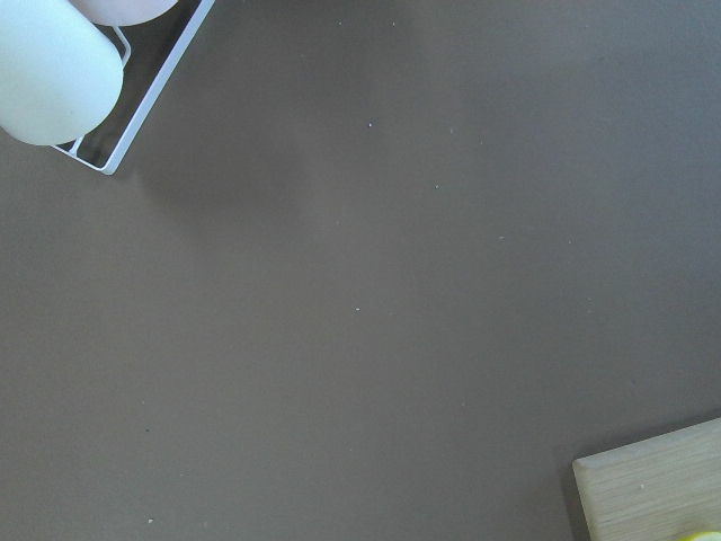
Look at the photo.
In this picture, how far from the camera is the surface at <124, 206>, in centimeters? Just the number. 37.5
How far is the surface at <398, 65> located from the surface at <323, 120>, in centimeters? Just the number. 6.9
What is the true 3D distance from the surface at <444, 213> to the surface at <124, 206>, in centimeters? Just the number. 23.1
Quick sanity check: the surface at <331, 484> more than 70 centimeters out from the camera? nope
